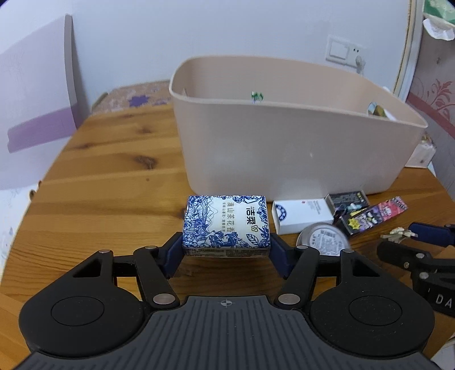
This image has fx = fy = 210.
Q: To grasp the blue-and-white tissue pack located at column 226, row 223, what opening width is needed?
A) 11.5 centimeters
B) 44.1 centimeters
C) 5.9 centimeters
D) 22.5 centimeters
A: C)
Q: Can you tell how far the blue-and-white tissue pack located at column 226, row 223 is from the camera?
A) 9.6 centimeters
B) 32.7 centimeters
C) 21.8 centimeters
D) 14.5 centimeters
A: D)
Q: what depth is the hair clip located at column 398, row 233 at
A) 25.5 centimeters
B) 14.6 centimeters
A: B)
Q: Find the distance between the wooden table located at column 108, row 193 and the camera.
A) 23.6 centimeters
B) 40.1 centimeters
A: A)
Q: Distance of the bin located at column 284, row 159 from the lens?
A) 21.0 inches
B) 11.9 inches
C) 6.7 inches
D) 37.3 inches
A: C)
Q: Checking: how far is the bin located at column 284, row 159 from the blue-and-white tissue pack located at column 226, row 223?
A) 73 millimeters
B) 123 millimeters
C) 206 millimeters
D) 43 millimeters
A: A)
